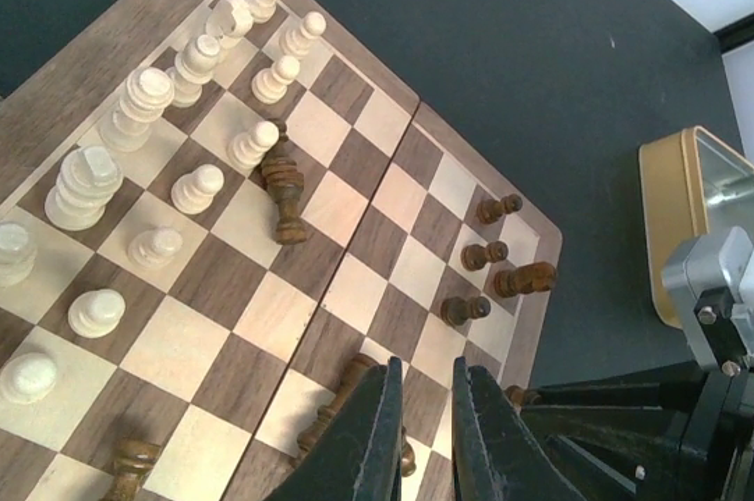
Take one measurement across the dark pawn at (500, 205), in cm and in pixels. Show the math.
Actual size ≈ 2.9 cm
Endpoints: (477, 216), (520, 197)
Apparent size = √((520 − 477)² + (216 − 197)²) = 47 px
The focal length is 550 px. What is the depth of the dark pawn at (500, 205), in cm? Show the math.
Depth = focal length × actual size ÷ apparent size = 550 × 2.9 ÷ 47 = 33.9 cm
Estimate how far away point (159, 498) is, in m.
0.191
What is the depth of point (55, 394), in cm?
18.1
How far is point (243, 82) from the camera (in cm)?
25.8
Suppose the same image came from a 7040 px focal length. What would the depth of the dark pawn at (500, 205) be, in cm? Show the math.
Depth = focal length × actual size ÷ apparent size = 7040 × 2.9 ÷ 47 = 434.4 cm
